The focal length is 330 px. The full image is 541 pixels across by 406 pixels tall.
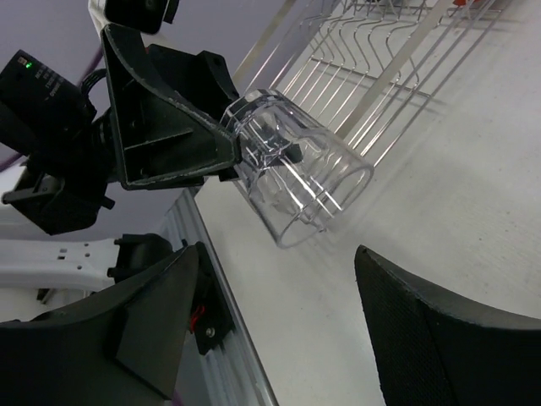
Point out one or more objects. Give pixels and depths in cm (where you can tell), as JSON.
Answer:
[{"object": "dish rack", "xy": [380, 59], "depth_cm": 47.2}, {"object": "table", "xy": [473, 194], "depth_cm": 30.4}, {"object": "clear glass", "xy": [296, 178]}]

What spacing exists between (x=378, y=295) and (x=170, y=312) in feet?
0.235

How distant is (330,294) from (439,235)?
0.429 feet

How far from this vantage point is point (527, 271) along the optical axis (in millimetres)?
252

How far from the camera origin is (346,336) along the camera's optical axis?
33.5 cm

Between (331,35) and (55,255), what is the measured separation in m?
0.561

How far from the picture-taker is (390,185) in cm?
37.4

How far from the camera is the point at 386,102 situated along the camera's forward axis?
0.431 meters

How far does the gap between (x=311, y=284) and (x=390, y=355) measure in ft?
0.962

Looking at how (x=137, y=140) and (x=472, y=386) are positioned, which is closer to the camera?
(x=472, y=386)

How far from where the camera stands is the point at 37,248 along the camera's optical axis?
412mm

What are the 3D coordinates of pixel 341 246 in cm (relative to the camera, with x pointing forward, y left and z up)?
(38.7, -7.4, -4.4)

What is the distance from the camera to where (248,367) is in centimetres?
40.7

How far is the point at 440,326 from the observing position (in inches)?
2.84

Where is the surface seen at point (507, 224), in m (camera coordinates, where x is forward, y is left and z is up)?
(0.274, -0.192, -0.014)

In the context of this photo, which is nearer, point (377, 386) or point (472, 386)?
point (472, 386)

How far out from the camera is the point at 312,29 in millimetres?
657

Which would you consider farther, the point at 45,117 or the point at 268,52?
the point at 268,52
